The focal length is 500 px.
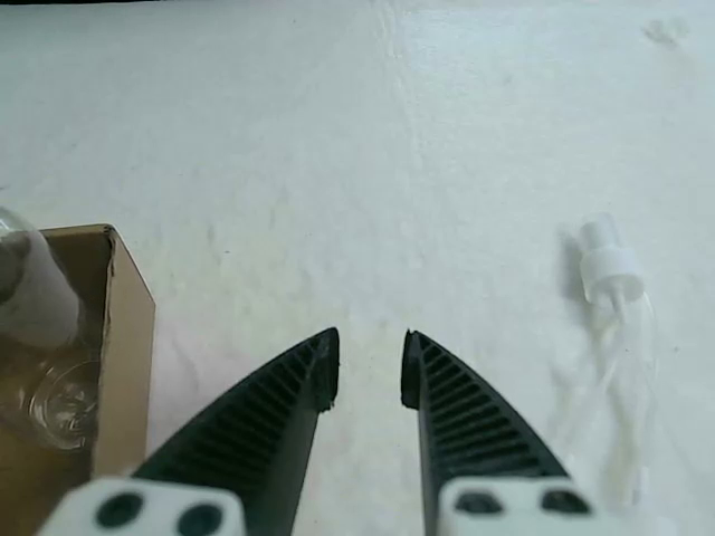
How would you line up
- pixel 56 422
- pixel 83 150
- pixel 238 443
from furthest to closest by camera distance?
pixel 83 150, pixel 56 422, pixel 238 443

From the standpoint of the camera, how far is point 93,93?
29.3cm

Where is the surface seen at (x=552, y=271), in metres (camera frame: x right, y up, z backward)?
(0.087, -0.002, -0.238)

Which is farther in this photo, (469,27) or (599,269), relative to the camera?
(469,27)

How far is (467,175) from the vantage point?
27.1 centimetres

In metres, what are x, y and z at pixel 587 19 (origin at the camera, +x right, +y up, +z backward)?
(0.159, 0.181, -0.366)

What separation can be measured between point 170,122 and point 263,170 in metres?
0.065

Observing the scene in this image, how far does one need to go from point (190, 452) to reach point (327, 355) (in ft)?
0.144

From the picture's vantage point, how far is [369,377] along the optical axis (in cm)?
20.3

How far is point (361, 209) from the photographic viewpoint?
0.254 metres

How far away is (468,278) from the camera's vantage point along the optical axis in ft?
0.765

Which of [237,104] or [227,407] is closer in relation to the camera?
[227,407]

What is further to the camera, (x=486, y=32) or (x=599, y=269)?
(x=486, y=32)

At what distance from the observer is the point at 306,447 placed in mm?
110

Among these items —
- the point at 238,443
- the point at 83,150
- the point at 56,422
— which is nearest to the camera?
the point at 238,443

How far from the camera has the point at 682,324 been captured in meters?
0.226

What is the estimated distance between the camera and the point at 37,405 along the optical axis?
0.609ft

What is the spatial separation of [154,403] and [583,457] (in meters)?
0.164

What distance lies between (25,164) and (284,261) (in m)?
0.148

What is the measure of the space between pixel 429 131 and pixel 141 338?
18.9 cm

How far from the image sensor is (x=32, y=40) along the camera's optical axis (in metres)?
0.319

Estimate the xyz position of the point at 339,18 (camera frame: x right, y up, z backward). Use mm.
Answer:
(-20, 173, -350)

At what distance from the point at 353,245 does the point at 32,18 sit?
282 millimetres
